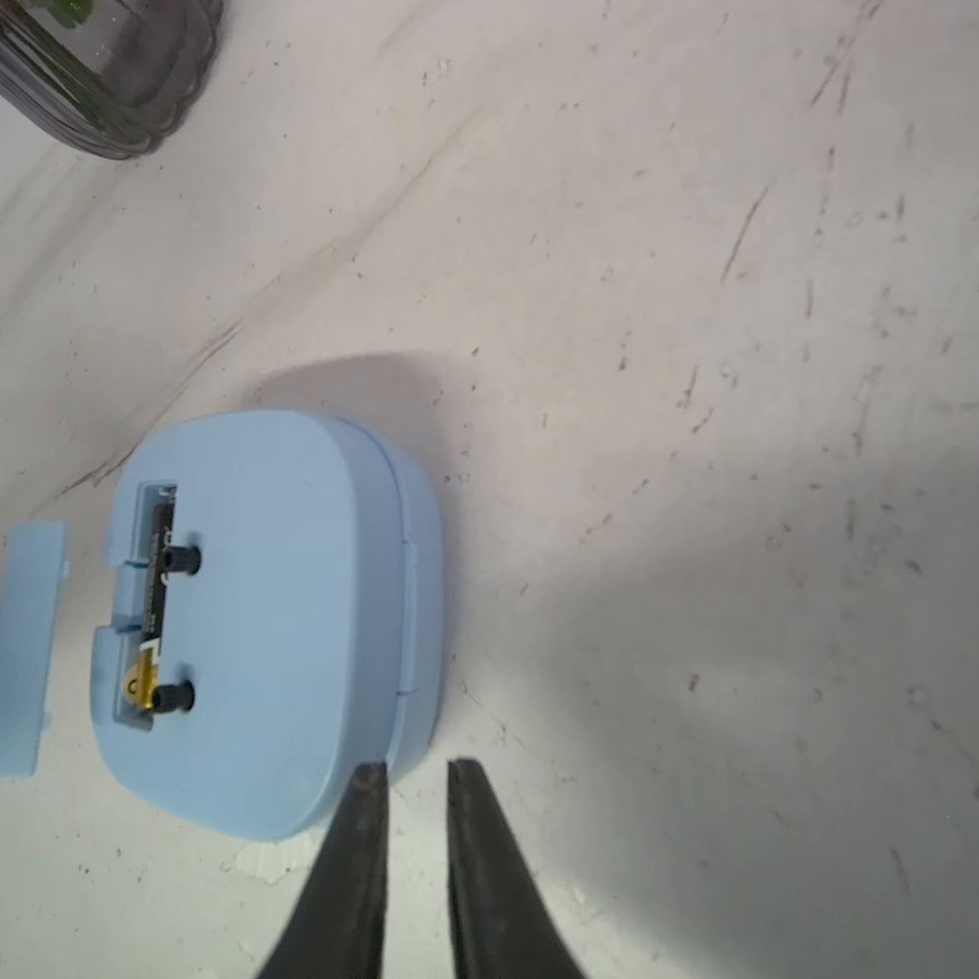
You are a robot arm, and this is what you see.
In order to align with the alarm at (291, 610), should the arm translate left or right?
Left
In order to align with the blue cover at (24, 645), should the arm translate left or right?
Left
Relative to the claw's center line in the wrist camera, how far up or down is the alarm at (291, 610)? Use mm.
Up by 13 mm
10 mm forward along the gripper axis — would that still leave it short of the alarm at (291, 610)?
Yes
